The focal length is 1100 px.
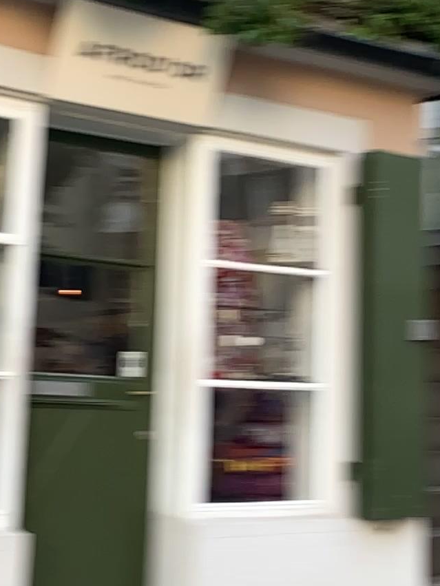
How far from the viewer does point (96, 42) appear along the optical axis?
4.37m

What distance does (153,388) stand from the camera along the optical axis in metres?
4.76

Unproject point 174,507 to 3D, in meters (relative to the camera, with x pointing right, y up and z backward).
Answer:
(-0.19, -0.88, -4.59)

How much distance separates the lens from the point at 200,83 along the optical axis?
15.2 feet

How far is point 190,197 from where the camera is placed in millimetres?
4737

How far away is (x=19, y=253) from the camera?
4.29 m

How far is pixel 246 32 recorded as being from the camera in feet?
14.7

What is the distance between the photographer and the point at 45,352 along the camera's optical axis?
4607 mm

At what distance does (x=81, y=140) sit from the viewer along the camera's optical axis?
15.8 ft

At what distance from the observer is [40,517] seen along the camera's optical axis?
4.56 metres
